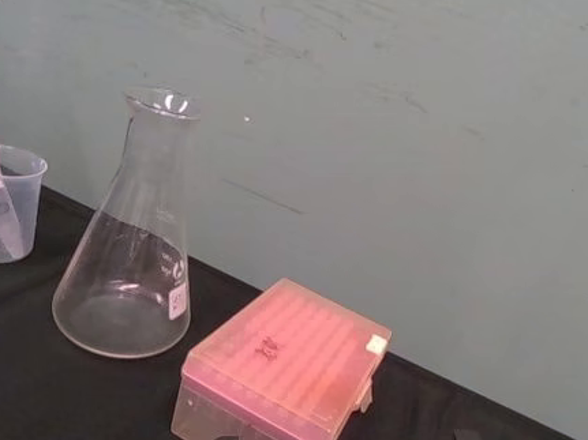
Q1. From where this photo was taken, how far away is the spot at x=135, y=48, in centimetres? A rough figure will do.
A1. It's about 75 cm away.

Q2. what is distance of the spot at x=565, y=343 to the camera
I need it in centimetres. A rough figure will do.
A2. Depth: 63 cm.

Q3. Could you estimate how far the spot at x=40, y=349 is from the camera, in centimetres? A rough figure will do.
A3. Around 32 cm.

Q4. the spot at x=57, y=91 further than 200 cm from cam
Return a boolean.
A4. false

